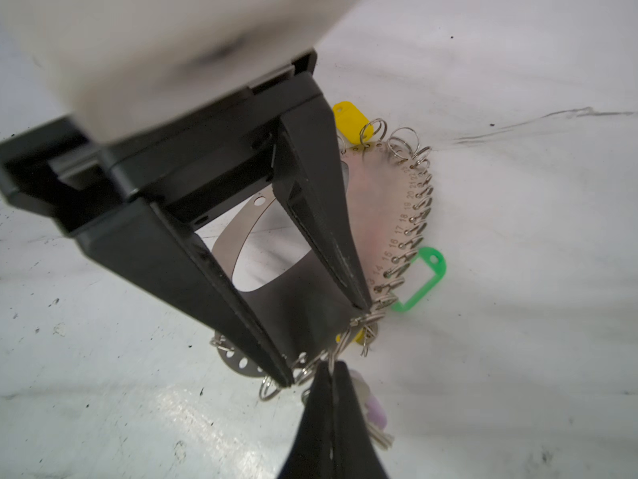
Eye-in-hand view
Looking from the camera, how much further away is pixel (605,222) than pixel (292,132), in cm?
Roughly 6.7 cm.
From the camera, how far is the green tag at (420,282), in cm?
Roughly 17.3 cm.
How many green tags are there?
There is one green tag.
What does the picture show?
A black two-fingered gripper is over a flat metal plate with numbered holes along its edge, fitted with small wire rings and colourful plastic tags, on a scuffed white surface.
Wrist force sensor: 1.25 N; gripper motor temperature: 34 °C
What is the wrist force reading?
1.25 N
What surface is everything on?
A scuffed, whitish surface.
